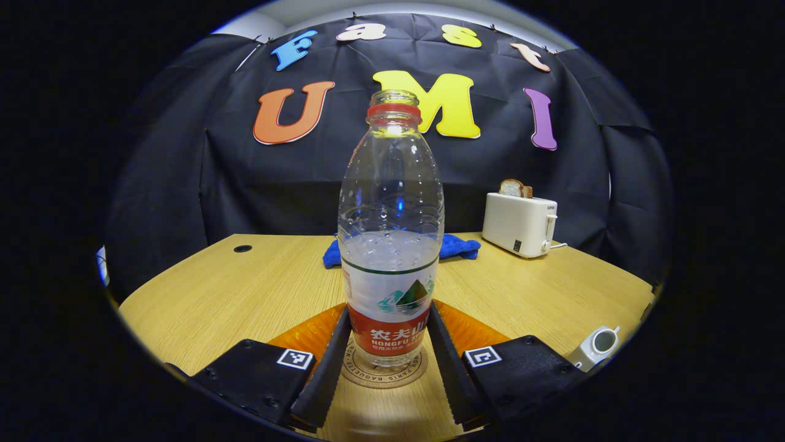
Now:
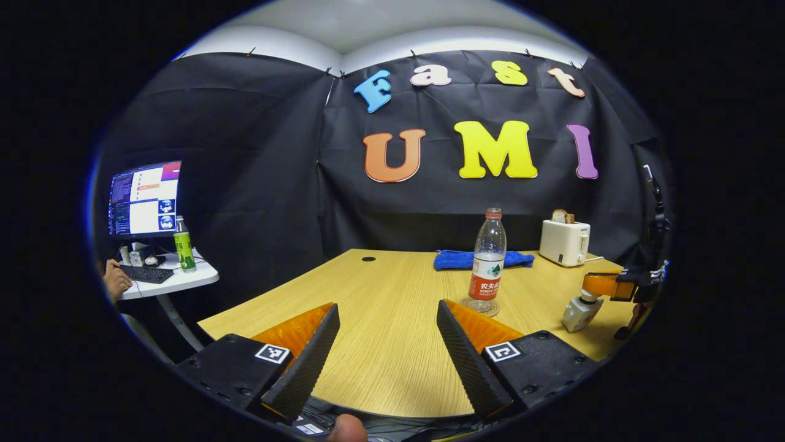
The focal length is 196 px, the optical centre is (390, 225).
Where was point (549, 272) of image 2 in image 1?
[500, 265]
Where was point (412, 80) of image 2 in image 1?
[339, 36]
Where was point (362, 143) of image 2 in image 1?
[257, 102]
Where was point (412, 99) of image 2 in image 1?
[331, 53]
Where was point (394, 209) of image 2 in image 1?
[280, 179]
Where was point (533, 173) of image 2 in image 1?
[475, 133]
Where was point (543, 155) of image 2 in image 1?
[490, 115]
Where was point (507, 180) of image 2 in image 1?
[438, 138]
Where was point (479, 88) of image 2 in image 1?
[417, 43]
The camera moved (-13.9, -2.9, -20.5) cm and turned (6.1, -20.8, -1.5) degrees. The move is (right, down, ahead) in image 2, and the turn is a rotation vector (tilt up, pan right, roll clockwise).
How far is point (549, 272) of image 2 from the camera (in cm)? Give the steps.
Match in image 1: (500, 265)
Lens distortion: too large to triangulate
Estimated depth ≈ 43.1 cm
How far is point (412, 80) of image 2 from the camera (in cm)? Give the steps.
Match in image 1: (339, 36)
Lens distortion: too large to triangulate
Estimated depth ≈ 77.9 cm
